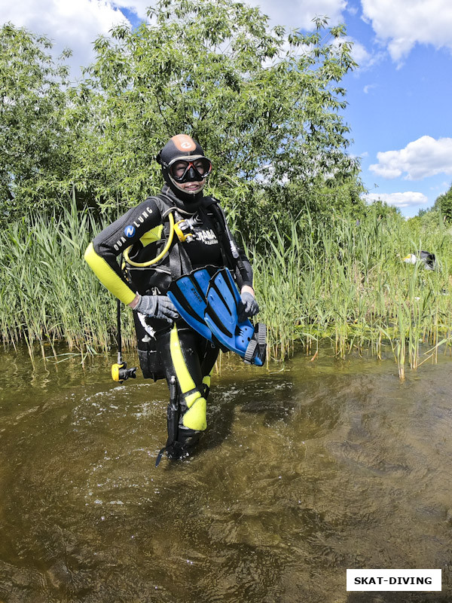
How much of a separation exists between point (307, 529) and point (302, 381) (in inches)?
80.0

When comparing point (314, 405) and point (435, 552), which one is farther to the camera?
point (314, 405)

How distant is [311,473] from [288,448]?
32cm

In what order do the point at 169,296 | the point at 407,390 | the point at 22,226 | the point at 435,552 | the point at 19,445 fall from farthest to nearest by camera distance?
the point at 22,226
the point at 407,390
the point at 19,445
the point at 169,296
the point at 435,552

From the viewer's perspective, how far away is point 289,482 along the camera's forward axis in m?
2.34

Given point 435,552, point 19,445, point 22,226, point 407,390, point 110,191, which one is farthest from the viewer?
point 110,191

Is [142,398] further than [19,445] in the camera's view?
Yes

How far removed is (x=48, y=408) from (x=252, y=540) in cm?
234

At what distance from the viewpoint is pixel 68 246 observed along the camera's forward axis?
484 cm

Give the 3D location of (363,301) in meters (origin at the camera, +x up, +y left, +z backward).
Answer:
(0.00, -1.55, -4.72)

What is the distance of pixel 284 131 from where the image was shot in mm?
5855

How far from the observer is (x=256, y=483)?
2350 millimetres

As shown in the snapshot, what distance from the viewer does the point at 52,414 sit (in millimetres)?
3443

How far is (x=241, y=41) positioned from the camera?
19.7 ft

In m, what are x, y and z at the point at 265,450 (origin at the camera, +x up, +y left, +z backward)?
(-0.96, -0.25, -2.71)

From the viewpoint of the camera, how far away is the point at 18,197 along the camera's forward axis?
9.96m

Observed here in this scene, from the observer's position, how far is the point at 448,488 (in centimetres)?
221

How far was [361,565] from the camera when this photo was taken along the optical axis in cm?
173

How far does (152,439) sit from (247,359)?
102cm

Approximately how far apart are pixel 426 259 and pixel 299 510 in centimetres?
350

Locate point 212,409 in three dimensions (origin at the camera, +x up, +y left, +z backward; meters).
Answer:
(-0.87, 0.11, -3.38)

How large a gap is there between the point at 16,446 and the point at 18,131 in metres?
10.1

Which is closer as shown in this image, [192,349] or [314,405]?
[192,349]
